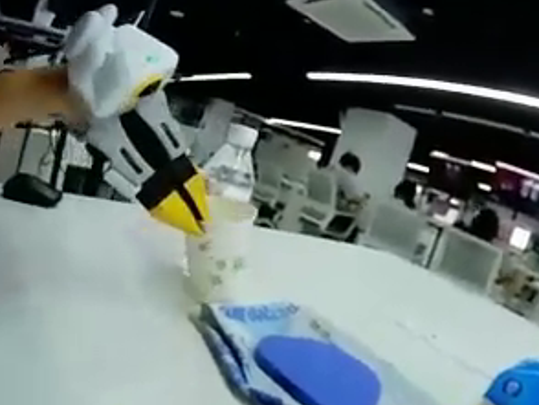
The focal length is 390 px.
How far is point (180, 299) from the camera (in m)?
0.370
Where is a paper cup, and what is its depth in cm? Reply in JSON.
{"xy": [215, 255], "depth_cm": 36.9}
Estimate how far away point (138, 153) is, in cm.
31.5
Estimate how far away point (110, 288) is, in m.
0.338
